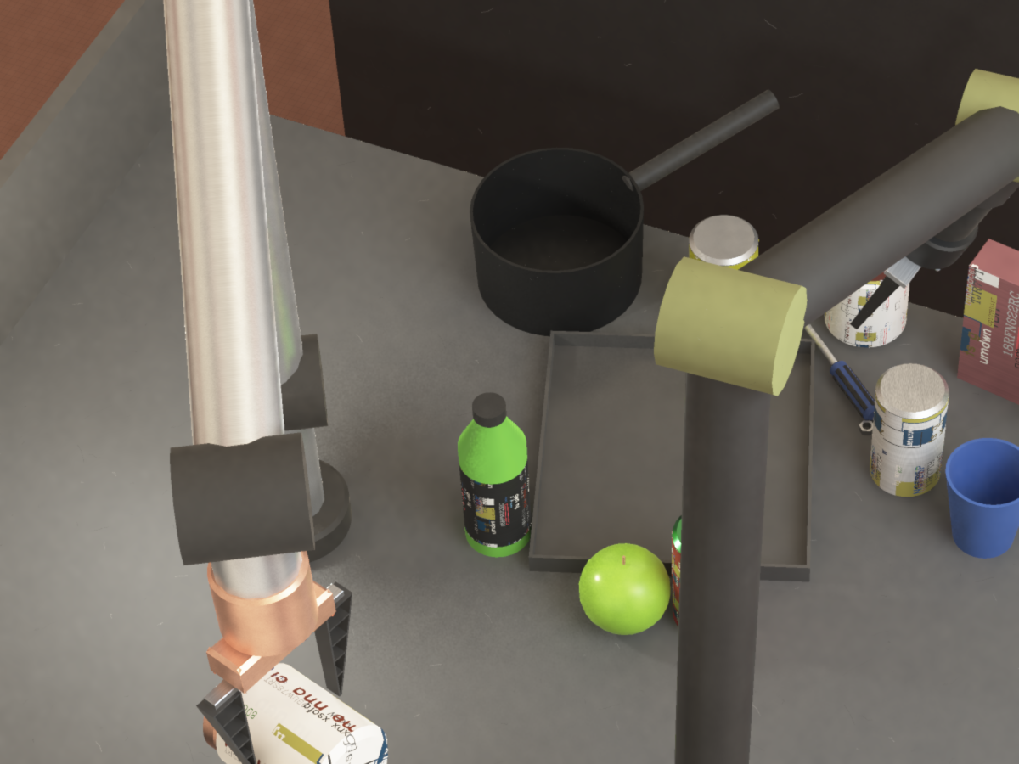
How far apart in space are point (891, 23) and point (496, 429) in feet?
2.556

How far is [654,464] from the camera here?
2798mm

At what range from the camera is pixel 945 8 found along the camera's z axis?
3089 millimetres

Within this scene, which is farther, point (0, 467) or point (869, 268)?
point (0, 467)

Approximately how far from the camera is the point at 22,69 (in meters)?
4.339

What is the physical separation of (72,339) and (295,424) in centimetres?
41.6

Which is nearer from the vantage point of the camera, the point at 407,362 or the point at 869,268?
the point at 869,268

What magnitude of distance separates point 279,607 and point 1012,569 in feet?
2.867

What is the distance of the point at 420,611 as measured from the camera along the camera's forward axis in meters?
2.702

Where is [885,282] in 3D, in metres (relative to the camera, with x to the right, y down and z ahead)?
(0.293, -0.078, 2.317)

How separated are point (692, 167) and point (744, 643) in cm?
138.3

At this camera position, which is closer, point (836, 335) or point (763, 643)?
point (763, 643)

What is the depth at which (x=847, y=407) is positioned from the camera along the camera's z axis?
2838 millimetres

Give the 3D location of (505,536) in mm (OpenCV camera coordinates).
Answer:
(-4, 142, 2717)

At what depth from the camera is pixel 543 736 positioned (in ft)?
8.556

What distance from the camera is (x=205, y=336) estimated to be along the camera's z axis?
2.083 metres

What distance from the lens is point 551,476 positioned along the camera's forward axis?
2795 mm
